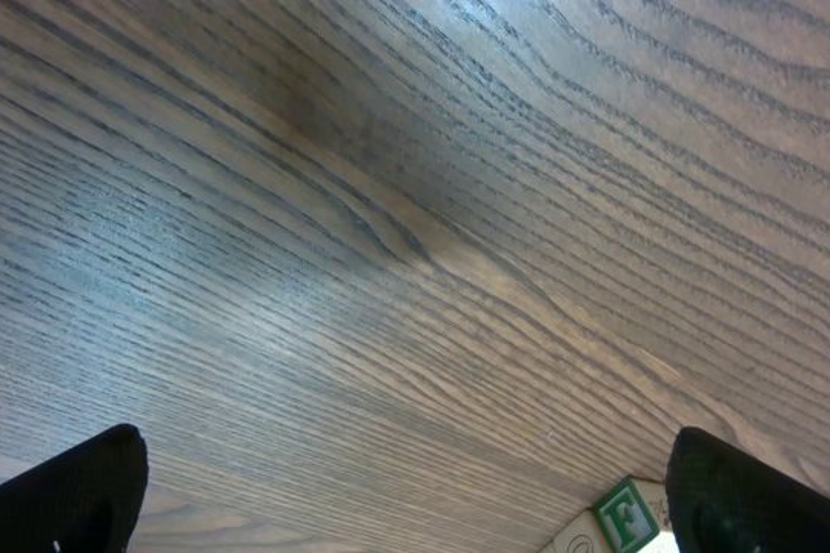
Before approaching the green block at x=624, y=519, the arm must first move 11.0 centimetres to the right and 14.0 centimetres down.
Ignoring sideways offset, the green block at x=624, y=519 is ahead of the fingertips along the gripper's pointing direction by 9.4 centimetres.
